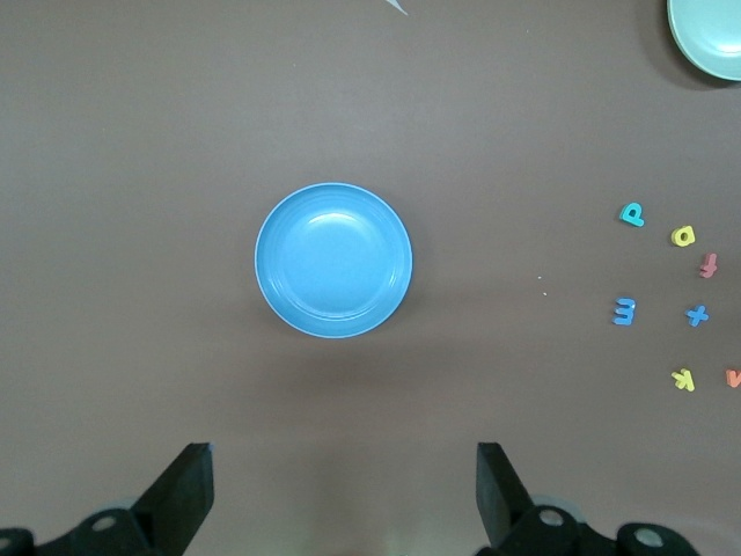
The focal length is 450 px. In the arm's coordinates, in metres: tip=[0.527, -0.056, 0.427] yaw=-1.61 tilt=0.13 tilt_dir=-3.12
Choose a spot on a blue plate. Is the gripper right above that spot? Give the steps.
Blue plate: at (332, 251)
Spot straight below the gripper: (363, 258)
Offset right in the picture ≈ -0.038 m
Offset up in the picture ≈ 0.010 m
Picture right, in the arm's axes = (cos(yaw), sin(yaw)) = (cos(-1.61), sin(-1.61)) = (-0.039, -0.999)
Picture up, in the arm's axes = (-sin(yaw), cos(yaw)) = (0.999, -0.039)
Move = offset right · picture right + offset up · picture up = -0.038 · (-0.039, -0.999) + 0.010 · (0.999, -0.039) = (0.011, 0.038) m
New position = tip + move = (0.527, -0.056) + (0.011, 0.038) = (0.538, -0.018) m
Distance to move = √(0.011² + 0.038²) = 0.040 m
Lined up (within 0.02 m)? 0.040 ≥ 0.02, so no
